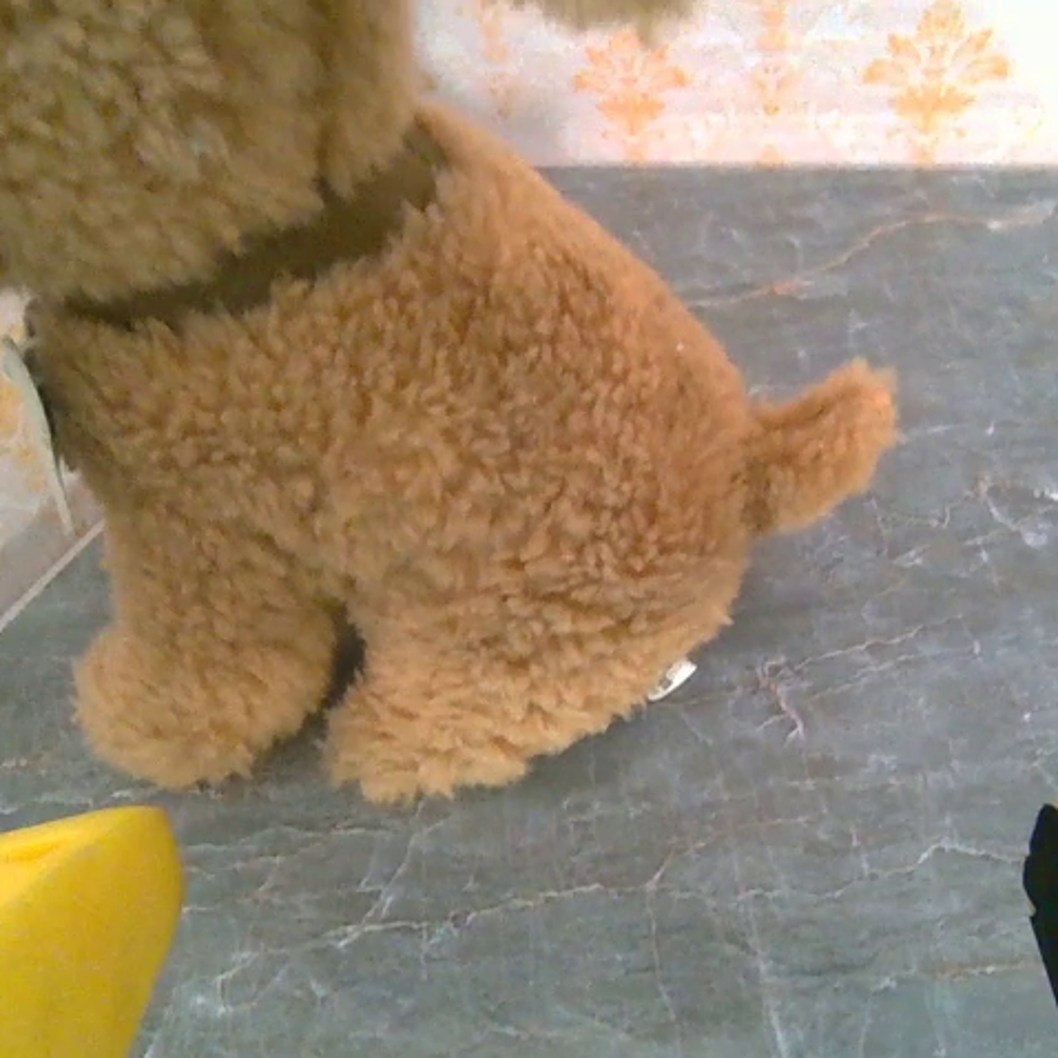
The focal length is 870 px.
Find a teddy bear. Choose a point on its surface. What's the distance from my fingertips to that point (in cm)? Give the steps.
Where the fingertips would meet: pixel (595, 851), depth ≈ 9.4 cm
Teddy bear: pixel (366, 388), depth ≈ 14.5 cm
Forward = object depth − fingertip depth = 14.5 − 9.4 = 5.1 cm
Right of the fingertips ≈ -3.8 cm
Down from the fingertips ≈ -5.8 cm
Distance = √(forward² + right² + down²) = √(5.1² + (-3.8)² + (-5.8)²) = 8.6 cm
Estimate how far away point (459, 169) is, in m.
0.151
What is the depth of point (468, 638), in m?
0.170
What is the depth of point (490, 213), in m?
0.152
